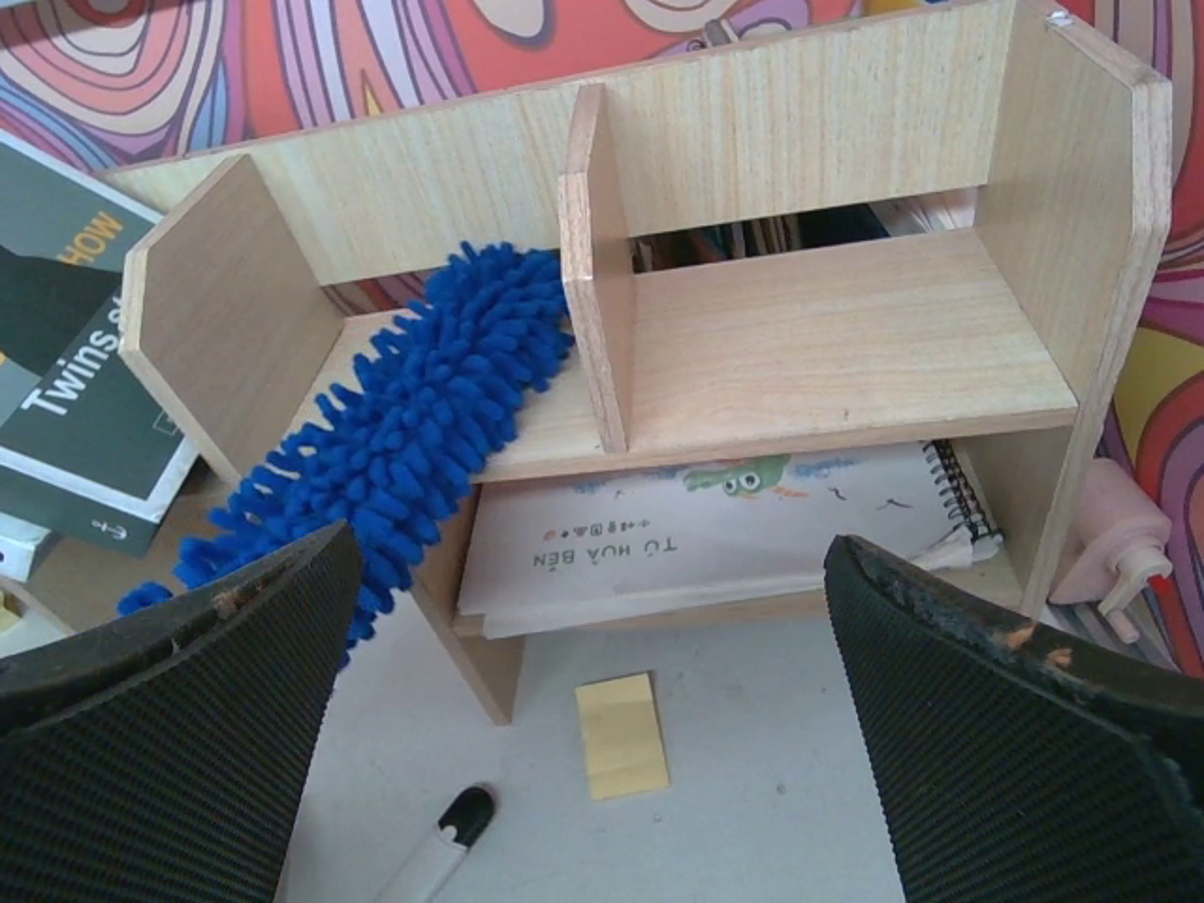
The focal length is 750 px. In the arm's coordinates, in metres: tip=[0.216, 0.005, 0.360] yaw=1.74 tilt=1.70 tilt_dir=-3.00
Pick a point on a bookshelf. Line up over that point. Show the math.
Bookshelf: at (981, 337)
Spot straight below the gripper: below the image
Offset right in the image ~ 0.151 m
Offset up in the image ~ 0.182 m
Image right, in the arm's axes = (cos(yaw), sin(yaw)) = (cos(1.74), sin(1.74)) = (-0.168, 0.986)
Image up, in the arm's axes = (-sin(yaw), cos(yaw)) = (-0.986, -0.168)
Move = offset right * image right + offset up * image up = 0.151 * (-0.168, 0.986) + 0.182 * (-0.986, -0.168) = (-0.205, 0.118) m
Target = tip + move = (0.216, 0.005) + (-0.205, 0.118) = (0.011, 0.123) m
Distance to move = sqrt((-0.205)**2 + 0.118**2) = 0.237 m
Lined up before the move (within 0.02 m)? 0.237 >= 0.02, so no
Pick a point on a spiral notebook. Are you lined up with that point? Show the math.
Spiral notebook: at (604, 546)
Spot straight below the gripper: below the image
Offset right in the image ~ -0.043 m
Offset up in the image ~ 0.188 m
Image right, in the arm's axes = (cos(yaw), sin(yaw)) = (cos(1.74), sin(1.74)) = (-0.168, 0.986)
Image up, in the arm's axes = (-sin(yaw), cos(yaw)) = (-0.986, -0.168)
Move = offset right * image right + offset up * image up = -0.043 * (-0.168, 0.986) + 0.188 * (-0.986, -0.168) = (-0.178, -0.074) m
Target = tip + move = (0.216, 0.005) + (-0.178, -0.074) = (0.038, -0.069) m
Distance to move = sqrt((-0.178)**2 + (-0.074)**2) = 0.193 m
Lined up (within 0.02 m)? 0.193 >= 0.02, so no
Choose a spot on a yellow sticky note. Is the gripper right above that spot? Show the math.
Yellow sticky note: at (621, 728)
Spot straight below the gripper: below the image
Offset right in the image ~ -0.059 m
Offset up in the image ~ 0.144 m
Image right, in the arm's axes = (cos(yaw), sin(yaw)) = (cos(1.74), sin(1.74)) = (-0.168, 0.986)
Image up, in the arm's axes = (-sin(yaw), cos(yaw)) = (-0.986, -0.168)
Move = offset right * image right + offset up * image up = -0.059 * (-0.168, 0.986) + 0.144 * (-0.986, -0.168) = (-0.132, -0.082) m
Target = tip + move = (0.216, 0.005) + (-0.132, -0.082) = (0.084, -0.077) m
Distance to move = sqrt((-0.132)**2 + (-0.082)**2) = 0.155 m
Lined up (within 0.02 m)? 0.155 >= 0.02, so no
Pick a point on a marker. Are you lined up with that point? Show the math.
Marker: at (441, 851)
Spot straight below the gripper: below the image
Offset right in the image ~ -0.171 m
Offset up in the image ~ 0.071 m
Image right, in the arm's axes = (cos(yaw), sin(yaw)) = (cos(1.74), sin(1.74)) = (-0.168, 0.986)
Image up, in the arm's axes = (-sin(yaw), cos(yaw)) = (-0.986, -0.168)
Move = offset right * image right + offset up * image up = -0.171 * (-0.168, 0.986) + 0.071 * (-0.986, -0.168) = (-0.041, -0.181) m
Target = tip + move = (0.216, 0.005) + (-0.041, -0.181) = (0.175, -0.176) m
Distance to move = sqrt((-0.041)**2 + (-0.181)**2) = 0.186 m
Lined up (within 0.02 m)? 0.186 >= 0.02, so no
